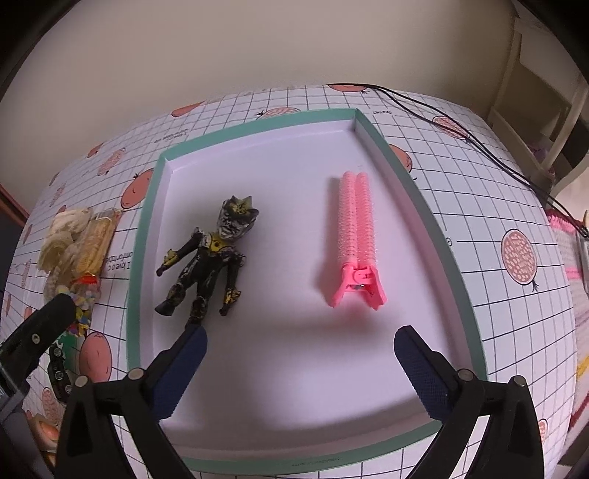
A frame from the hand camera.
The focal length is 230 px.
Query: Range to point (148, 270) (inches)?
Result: About 6.5 inches.
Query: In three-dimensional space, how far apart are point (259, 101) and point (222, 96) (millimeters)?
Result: About 94 millimeters.
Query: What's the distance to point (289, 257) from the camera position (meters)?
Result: About 0.169 meters.
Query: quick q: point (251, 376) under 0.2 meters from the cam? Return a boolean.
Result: True
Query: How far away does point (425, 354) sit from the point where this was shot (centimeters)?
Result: About 7.4 centimeters.
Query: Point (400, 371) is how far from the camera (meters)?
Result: About 0.128 meters.
